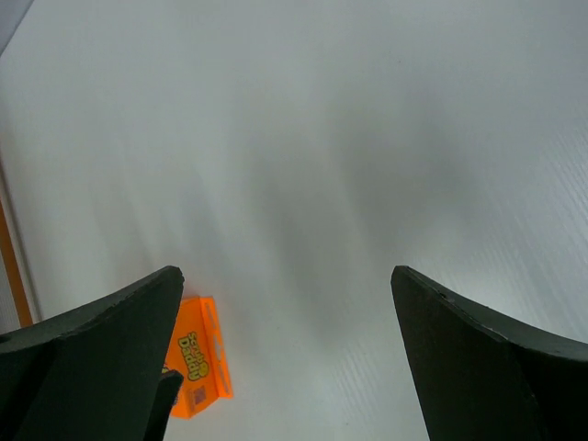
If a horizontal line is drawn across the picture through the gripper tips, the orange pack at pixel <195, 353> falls below it.
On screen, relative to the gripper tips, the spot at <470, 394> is lower.
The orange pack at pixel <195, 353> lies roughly 22.8 cm from the fingertips.
